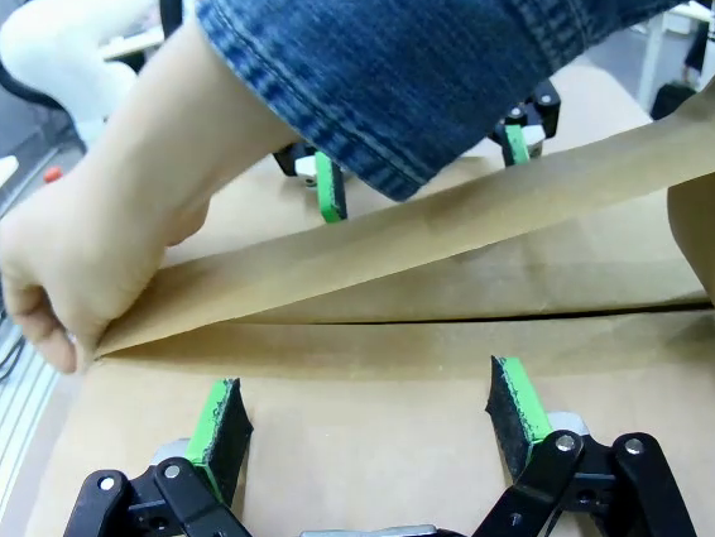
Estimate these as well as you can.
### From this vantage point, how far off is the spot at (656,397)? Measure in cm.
12.7

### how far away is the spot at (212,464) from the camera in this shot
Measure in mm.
106

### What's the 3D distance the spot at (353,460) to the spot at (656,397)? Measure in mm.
103

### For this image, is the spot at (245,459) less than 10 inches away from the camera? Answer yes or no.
yes

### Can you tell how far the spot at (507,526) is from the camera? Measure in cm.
7.6

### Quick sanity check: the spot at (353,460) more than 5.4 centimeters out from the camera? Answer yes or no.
yes

